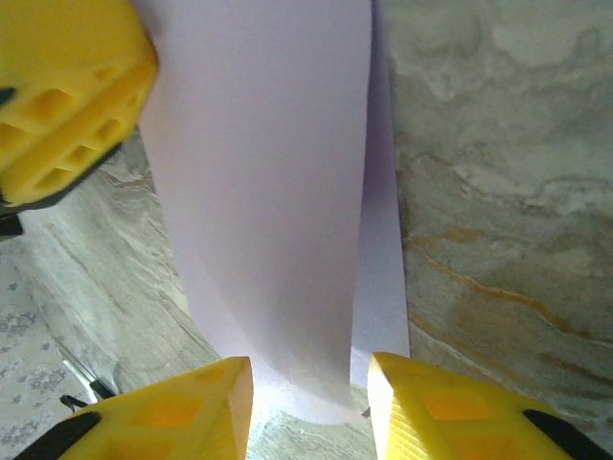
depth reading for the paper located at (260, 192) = 0.104 m.
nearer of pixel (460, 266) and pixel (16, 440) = Pixel (460, 266).
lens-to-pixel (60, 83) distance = 0.084 m.
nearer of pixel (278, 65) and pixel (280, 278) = Pixel (278, 65).
